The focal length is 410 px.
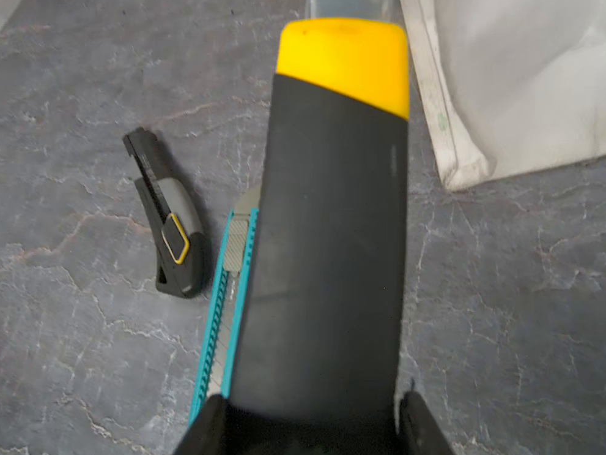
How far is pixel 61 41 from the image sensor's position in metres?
0.448

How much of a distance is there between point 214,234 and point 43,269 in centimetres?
16.0

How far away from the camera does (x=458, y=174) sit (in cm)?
24.0

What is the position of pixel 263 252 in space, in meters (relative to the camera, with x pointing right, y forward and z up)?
(-0.008, 0.084, -0.004)

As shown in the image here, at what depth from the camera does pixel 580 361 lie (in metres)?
0.199

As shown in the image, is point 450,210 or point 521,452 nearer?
point 521,452

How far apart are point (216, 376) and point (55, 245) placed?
0.630 feet

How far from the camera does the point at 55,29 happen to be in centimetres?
45.9

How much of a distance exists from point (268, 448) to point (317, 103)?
0.205ft

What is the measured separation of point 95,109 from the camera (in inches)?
15.24

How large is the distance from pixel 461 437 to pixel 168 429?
168 millimetres

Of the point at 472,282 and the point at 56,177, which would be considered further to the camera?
the point at 56,177

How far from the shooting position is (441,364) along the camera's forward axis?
21.9 cm

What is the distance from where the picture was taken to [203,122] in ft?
1.088

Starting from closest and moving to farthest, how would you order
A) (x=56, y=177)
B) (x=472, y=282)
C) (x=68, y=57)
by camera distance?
(x=472, y=282) < (x=56, y=177) < (x=68, y=57)

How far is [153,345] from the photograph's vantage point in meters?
0.284

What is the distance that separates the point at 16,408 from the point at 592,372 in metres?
0.362

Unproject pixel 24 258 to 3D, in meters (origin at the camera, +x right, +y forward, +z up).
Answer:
(-0.236, 0.356, -0.023)

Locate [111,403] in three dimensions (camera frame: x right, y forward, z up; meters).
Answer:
(-0.125, 0.282, -0.105)

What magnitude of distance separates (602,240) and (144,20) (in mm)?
423

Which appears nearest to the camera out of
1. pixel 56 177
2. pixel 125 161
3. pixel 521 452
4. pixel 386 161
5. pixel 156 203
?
pixel 386 161

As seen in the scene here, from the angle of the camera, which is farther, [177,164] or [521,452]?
[177,164]

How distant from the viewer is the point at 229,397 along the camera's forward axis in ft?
0.282
